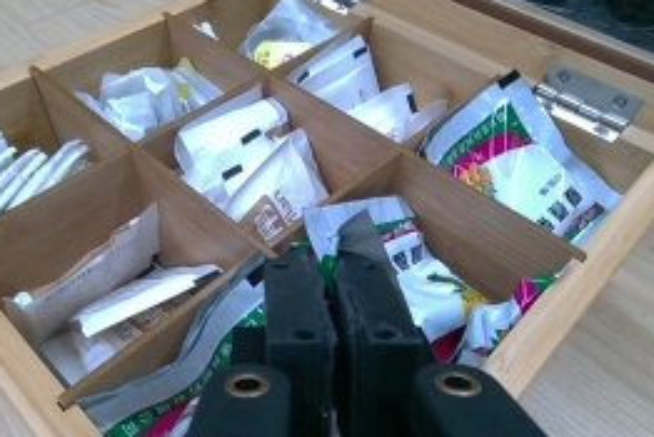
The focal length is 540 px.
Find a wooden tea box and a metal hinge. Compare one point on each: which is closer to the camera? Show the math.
Wooden tea box: pixel (450, 33), depth ~ 24.7 cm
Metal hinge: pixel (580, 101), depth ~ 22.0 cm
Compare the depths: 22.0 < 24.7
Answer: metal hinge
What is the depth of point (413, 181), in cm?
19.9
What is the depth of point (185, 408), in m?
0.148
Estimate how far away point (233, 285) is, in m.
0.157
